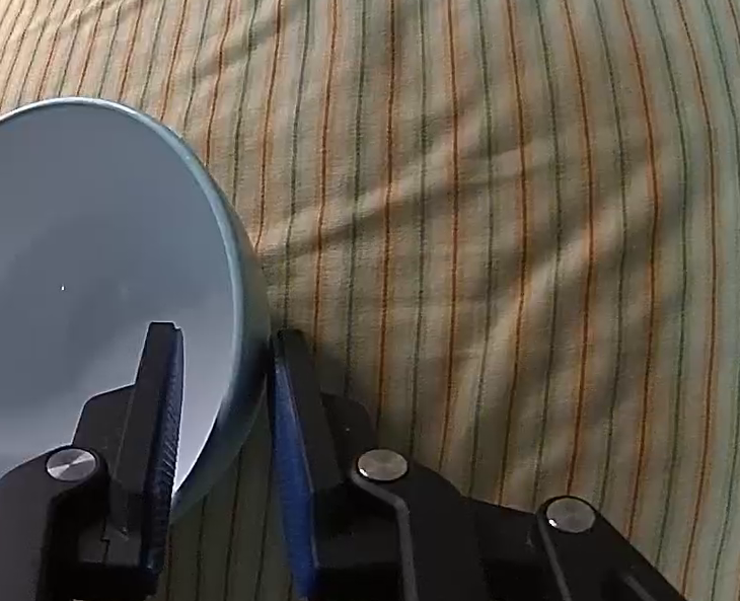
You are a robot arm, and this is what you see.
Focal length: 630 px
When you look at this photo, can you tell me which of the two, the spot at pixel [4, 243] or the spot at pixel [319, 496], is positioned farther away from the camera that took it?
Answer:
the spot at pixel [4, 243]
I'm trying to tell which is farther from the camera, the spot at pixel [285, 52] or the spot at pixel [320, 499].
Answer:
the spot at pixel [285, 52]
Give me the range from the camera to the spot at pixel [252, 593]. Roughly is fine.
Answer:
0.16 meters
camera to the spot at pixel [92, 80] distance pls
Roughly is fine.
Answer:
0.19 meters
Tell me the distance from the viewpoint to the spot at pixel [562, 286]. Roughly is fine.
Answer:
0.16 meters
